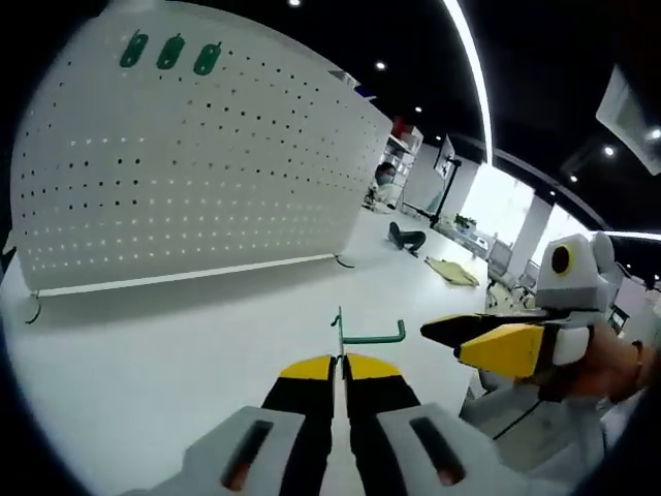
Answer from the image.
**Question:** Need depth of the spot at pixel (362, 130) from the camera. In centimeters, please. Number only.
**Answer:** 39.4

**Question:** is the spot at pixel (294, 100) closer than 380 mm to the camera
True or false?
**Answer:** True

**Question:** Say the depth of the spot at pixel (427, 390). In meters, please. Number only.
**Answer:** 0.254

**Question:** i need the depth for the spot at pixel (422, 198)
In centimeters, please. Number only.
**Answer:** 508.4

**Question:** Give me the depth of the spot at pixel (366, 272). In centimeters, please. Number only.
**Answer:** 55.1

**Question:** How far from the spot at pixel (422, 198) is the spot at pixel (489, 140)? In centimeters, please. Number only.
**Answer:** 240.3

